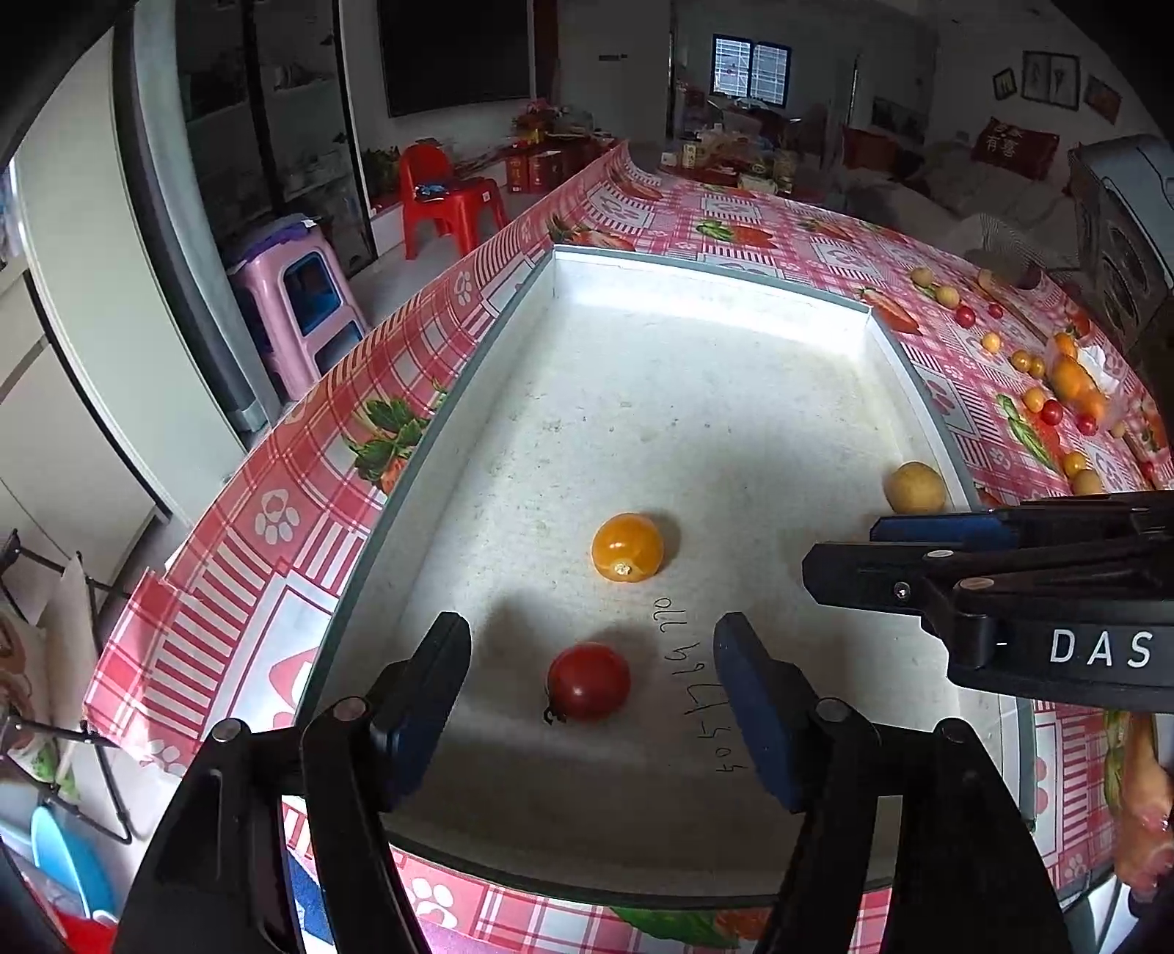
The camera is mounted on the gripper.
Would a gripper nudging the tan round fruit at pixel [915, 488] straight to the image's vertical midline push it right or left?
left
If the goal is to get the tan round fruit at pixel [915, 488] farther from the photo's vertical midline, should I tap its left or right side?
left
